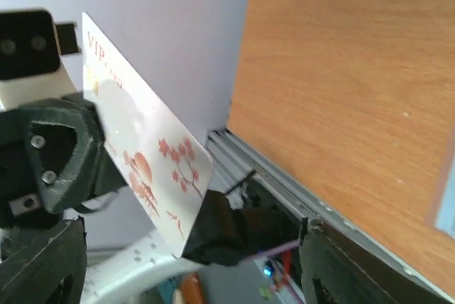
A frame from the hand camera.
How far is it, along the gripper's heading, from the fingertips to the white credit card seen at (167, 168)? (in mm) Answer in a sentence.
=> Ignoring sideways offset, the white credit card seen at (167, 168) is ahead of the fingertips along the gripper's pointing direction by 14 mm.
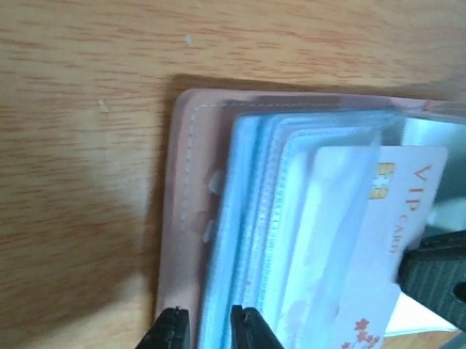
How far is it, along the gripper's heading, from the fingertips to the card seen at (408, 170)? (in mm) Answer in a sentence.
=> Ignoring sideways offset, the card seen at (408, 170) is ahead of the fingertips along the gripper's pointing direction by 45 mm.
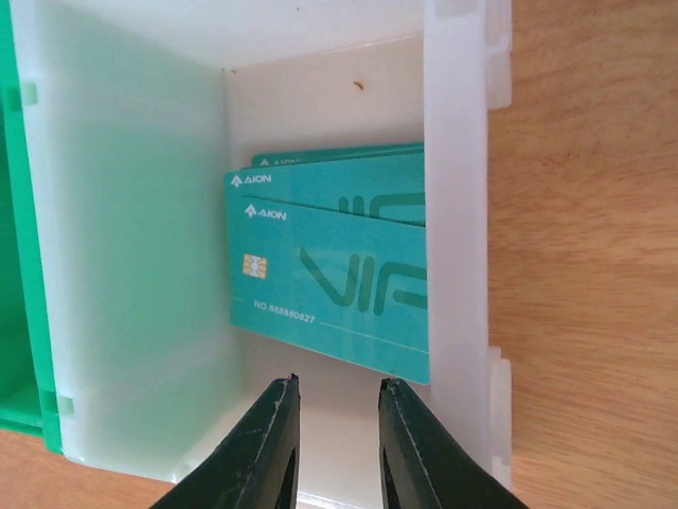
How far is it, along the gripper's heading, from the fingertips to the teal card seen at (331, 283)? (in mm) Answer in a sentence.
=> Ignoring sideways offset, the teal card seen at (331, 283) is ahead of the fingertips along the gripper's pointing direction by 60 mm.
